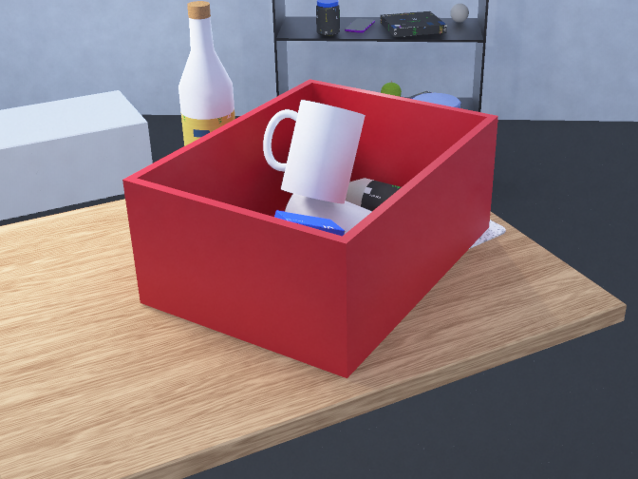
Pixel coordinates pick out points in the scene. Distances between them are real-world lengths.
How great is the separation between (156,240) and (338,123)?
0.261 metres

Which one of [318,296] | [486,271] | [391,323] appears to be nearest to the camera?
[318,296]

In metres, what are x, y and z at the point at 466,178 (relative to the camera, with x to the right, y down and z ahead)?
(0.190, -0.079, 1.141)

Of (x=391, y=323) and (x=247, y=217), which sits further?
(x=391, y=323)

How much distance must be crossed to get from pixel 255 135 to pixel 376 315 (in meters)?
0.352

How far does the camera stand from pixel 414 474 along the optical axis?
6.892 ft

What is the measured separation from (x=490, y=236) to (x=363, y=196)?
7.40 inches

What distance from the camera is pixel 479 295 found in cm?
112.0

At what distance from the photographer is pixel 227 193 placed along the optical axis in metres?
1.200

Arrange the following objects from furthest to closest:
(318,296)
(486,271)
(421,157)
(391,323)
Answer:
(421,157), (486,271), (391,323), (318,296)

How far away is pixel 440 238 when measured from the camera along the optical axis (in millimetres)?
1112

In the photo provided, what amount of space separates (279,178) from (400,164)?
17.7 cm

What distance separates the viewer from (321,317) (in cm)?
95.7

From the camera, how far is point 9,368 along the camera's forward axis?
101.2cm

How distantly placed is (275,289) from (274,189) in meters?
0.348

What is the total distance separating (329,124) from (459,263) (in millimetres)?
266

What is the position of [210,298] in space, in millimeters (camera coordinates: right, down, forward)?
(-127, 69, 1042)

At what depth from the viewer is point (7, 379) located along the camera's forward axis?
994 mm

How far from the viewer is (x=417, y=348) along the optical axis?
1.025 meters

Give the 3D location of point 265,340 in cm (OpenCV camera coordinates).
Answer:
(-6.1, 11.6, 102.2)

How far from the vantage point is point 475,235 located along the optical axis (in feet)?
4.018

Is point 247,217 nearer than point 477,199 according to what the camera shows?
Yes
